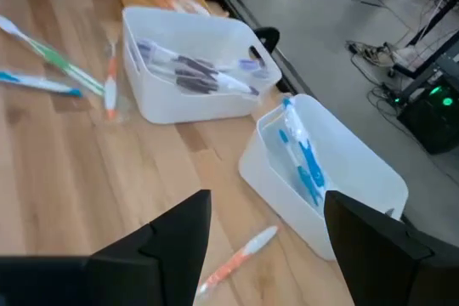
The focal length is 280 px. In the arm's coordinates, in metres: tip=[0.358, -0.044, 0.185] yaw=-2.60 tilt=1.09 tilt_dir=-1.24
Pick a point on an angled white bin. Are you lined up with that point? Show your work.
Angled white bin: pixel (343, 184)
Going straight down, the gripper lands at: (171, 303)
Gap right in the picture ≈ 0.224 m
Gap up in the picture ≈ 0.173 m
Picture right, in the arm's axes = (cos(yaw), sin(yaw)) = (cos(-2.60), sin(-2.60)) = (-0.857, -0.516)
Picture up, in the arm's axes = (-sin(yaw), cos(yaw)) = (0.516, -0.857)
Move = gap right × picture right + gap up × picture up = 0.224 × (-0.857, -0.516) + 0.173 × (0.516, -0.857) = (-0.103, -0.264) m
Goal = tip + move = (0.358, -0.044) + (-0.103, -0.264) = (0.255, -0.308) m
Distance to move = √((-0.103)² + (-0.264)²) = 0.283 m
Lined up (within 0.02 m)? 0.283 ≥ 0.02, so no
